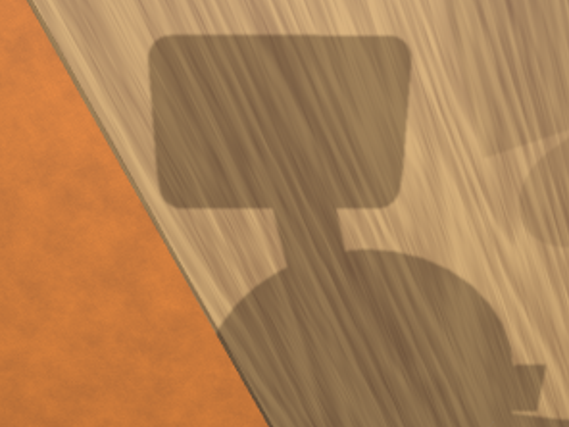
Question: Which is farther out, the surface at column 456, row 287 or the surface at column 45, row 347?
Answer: the surface at column 45, row 347

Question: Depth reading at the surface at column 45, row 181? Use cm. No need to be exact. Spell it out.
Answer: one hundred eighteen centimetres

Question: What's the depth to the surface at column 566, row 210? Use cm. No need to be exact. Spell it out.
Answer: twenty centimetres

